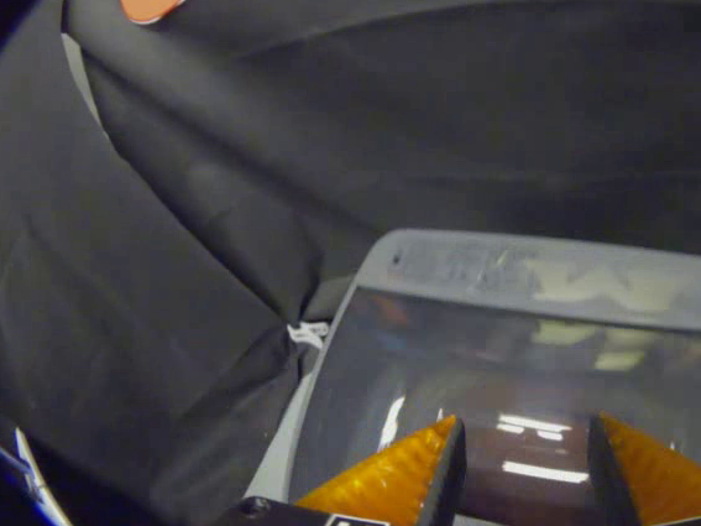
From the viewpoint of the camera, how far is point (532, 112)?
274mm

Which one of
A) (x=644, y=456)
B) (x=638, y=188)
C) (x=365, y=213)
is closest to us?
(x=644, y=456)

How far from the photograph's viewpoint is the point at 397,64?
0.935 feet

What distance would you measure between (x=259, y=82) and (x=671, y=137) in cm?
38.6

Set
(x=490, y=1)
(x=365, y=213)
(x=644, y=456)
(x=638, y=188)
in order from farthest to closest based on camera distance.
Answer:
(x=365, y=213) → (x=638, y=188) → (x=490, y=1) → (x=644, y=456)

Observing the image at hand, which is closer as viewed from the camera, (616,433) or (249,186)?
(616,433)

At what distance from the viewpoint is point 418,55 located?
26.9 cm

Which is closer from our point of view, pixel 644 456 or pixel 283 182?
pixel 644 456

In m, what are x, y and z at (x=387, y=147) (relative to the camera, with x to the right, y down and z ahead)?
(0.029, -0.126, 0.373)

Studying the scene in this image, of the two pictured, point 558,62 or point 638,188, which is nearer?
point 558,62

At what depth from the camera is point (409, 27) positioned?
250 millimetres

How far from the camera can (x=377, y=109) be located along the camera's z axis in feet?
1.10

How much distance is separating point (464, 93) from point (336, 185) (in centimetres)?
20.1

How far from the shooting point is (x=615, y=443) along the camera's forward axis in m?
0.10

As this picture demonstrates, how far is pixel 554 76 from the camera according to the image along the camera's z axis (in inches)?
9.30

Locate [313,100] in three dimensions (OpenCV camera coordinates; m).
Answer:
(-0.050, -0.169, 0.350)

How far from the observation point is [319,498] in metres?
0.10

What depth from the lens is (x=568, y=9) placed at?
7.29 inches

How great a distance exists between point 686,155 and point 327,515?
373mm

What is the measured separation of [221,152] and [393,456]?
443 mm

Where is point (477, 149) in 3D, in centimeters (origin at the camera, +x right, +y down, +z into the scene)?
(10.8, -11.8, 33.2)

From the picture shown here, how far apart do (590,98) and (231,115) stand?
36.2 cm

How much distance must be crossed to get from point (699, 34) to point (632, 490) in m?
0.31
